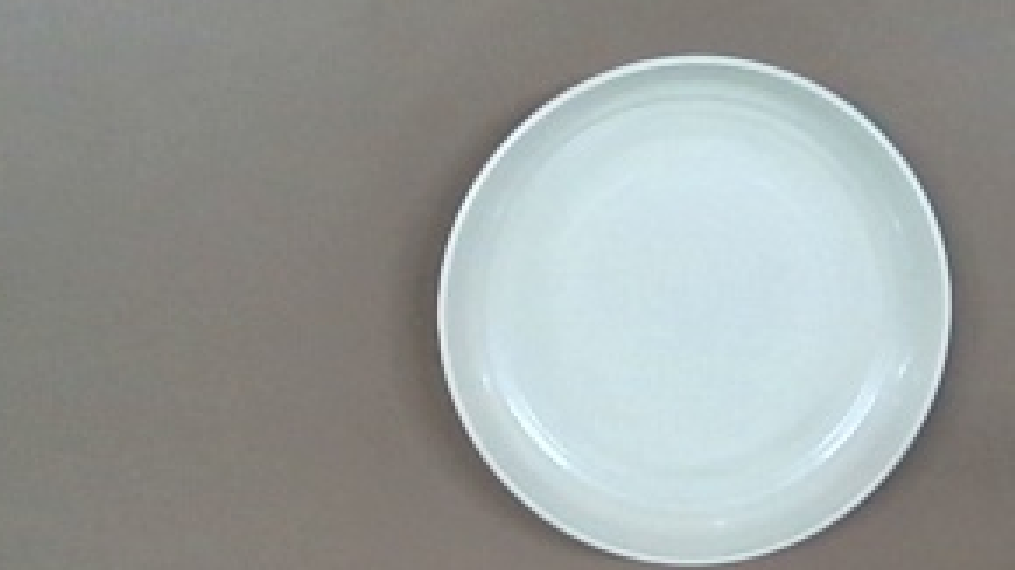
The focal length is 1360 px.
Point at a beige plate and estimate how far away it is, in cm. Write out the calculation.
Location: (694, 309)
Opposite edges: (435, 311), (953, 311)
Size in the image = 953 − 435 = 518 px
True size ≈ 20.0 cm
Distance from the camera = focal length × true size ÷ size in the image = 1360 × 20.0 ÷ 518 = 52.5 cm
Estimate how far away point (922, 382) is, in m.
0.534
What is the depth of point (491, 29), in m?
0.520
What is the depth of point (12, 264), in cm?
53.7
